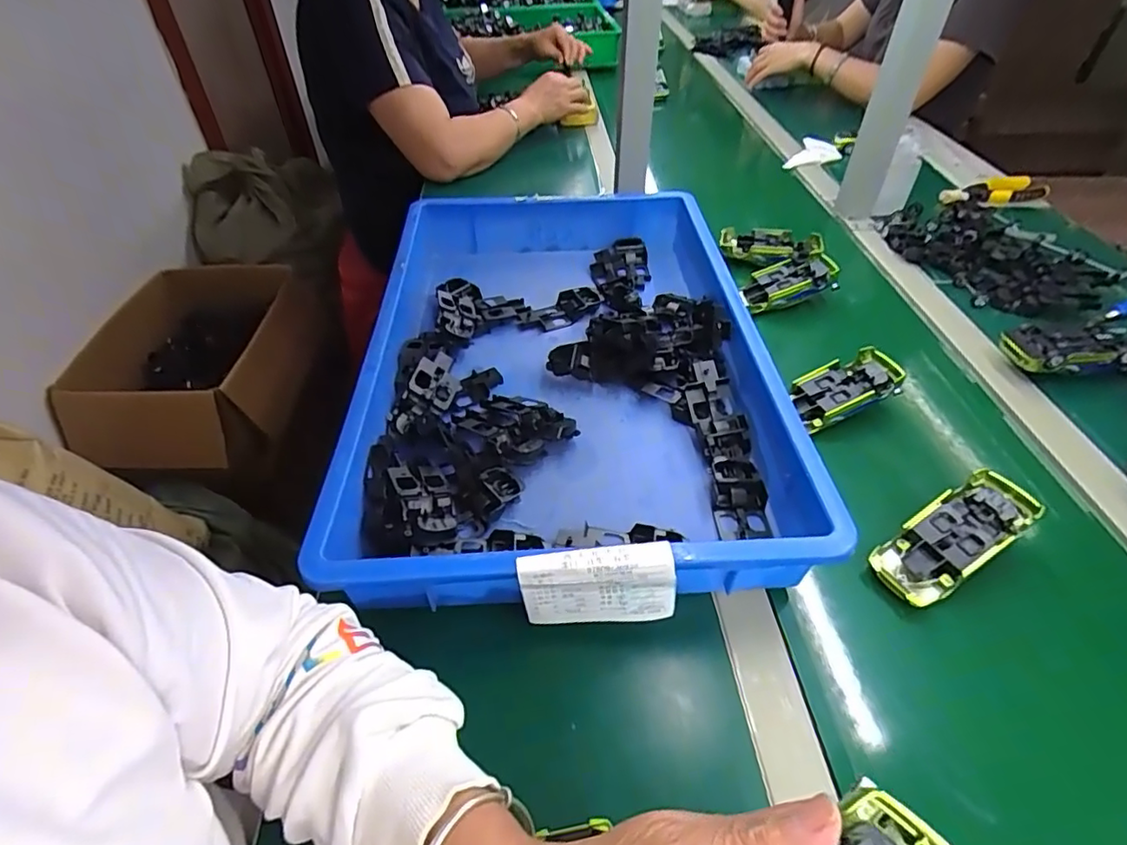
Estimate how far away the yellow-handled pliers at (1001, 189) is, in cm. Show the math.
Opposite edges: (939, 193), (1050, 189)
Actual size across the line of sight ≈ 17.5 cm
Apparent size = √((1050 − 939)² + (193 − 189)²) = 111 px
Focal length ≈ 570 px
Distance from the camera = focal length × actual size ÷ apparent size = 570 × 17.5 ÷ 111 = 89.9 cm
